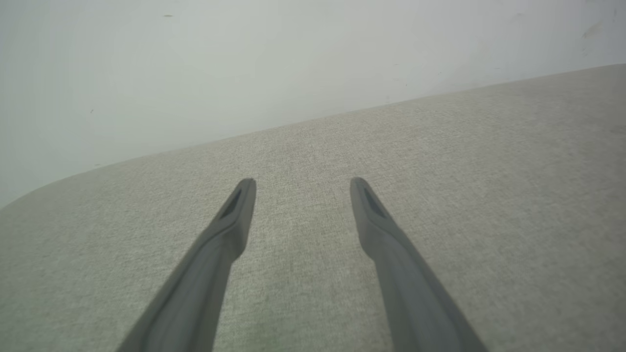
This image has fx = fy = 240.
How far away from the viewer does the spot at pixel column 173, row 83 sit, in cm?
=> About 43.2 centimetres.
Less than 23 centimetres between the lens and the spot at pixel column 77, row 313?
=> Yes.
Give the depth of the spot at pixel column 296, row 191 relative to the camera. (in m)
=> About 0.194 metres.
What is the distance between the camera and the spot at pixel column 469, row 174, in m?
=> About 0.179 metres.
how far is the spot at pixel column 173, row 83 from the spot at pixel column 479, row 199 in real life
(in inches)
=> About 19.5 inches.
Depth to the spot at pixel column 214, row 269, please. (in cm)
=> About 6.7 centimetres.
